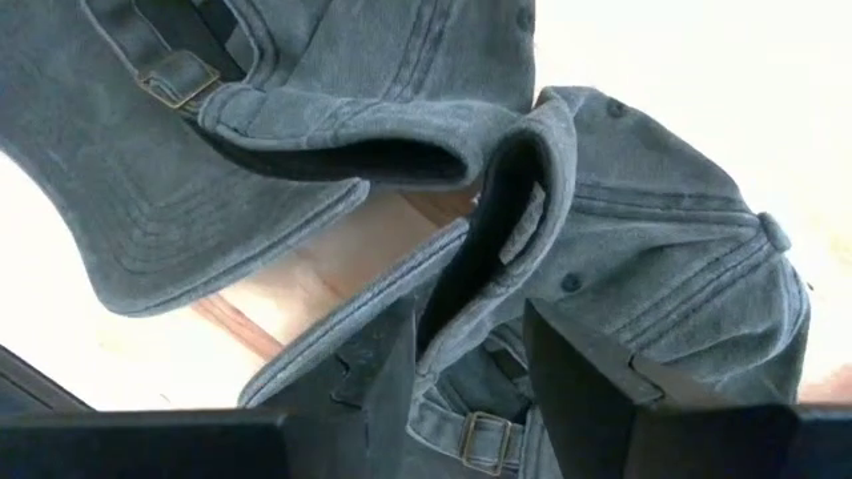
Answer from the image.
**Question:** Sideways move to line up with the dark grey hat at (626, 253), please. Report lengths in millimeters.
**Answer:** Approximately 60 mm to the right.

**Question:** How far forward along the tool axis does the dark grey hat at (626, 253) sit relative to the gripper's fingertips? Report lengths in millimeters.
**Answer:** Looks like 52 mm.

